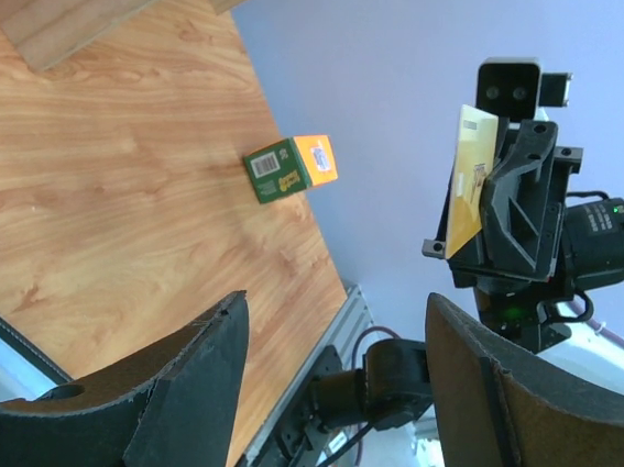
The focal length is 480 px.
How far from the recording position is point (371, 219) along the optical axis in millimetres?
813

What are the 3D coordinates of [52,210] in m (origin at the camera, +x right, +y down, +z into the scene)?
(-0.180, -0.016, 0.341)

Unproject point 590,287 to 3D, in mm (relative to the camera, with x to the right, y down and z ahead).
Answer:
(222, 43, 364)

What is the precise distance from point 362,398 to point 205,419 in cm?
44.7

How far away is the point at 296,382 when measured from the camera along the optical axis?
0.55m

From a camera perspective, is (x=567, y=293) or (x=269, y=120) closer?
(x=567, y=293)

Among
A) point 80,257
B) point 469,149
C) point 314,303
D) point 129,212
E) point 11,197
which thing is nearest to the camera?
point 469,149

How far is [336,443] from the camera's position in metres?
0.56

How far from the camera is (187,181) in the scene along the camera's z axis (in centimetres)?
49.6

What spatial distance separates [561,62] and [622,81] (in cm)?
8.7

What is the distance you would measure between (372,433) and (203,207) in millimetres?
410

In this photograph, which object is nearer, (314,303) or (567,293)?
(567,293)

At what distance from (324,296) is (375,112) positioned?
12.01 inches

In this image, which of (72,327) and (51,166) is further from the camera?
(51,166)

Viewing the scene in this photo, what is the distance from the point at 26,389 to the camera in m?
0.27

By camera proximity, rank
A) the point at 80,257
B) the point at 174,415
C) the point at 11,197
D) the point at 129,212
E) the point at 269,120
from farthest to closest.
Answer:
the point at 269,120 > the point at 129,212 > the point at 80,257 > the point at 11,197 > the point at 174,415

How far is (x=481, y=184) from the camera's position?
213mm

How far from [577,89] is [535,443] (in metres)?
0.73

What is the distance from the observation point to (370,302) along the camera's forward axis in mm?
857

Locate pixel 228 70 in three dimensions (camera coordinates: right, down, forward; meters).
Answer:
(-0.114, -0.224, 0.666)

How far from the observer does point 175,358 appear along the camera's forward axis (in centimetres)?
9.1

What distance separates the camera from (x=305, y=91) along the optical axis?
2.588ft

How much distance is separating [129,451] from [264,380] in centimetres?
45.3
